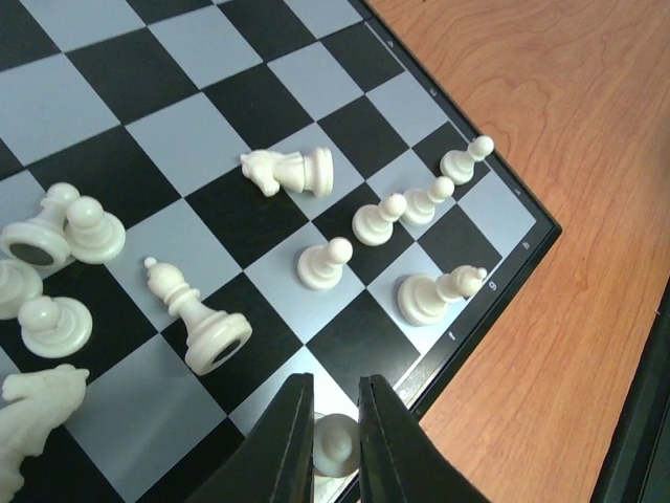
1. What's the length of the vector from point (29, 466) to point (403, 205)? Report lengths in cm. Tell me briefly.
From point (29, 466) to point (403, 205) it is 12.6 cm.
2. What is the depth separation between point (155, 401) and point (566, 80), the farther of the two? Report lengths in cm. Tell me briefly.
Point (566, 80) is farther from the camera than point (155, 401) by 16.4 cm.
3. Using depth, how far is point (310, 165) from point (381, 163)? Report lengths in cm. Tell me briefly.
The actual distance between point (310, 165) and point (381, 163) is close to 4.2 cm.
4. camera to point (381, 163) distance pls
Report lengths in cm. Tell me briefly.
From the viewpoint of this photo, point (381, 163) is 17.2 cm away.
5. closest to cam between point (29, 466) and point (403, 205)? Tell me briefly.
Comparing how far point (29, 466) and point (403, 205) are from the camera, the nearer is point (29, 466).
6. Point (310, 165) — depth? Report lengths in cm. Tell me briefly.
Relative to the camera, point (310, 165) sits at a depth of 14.2 cm.
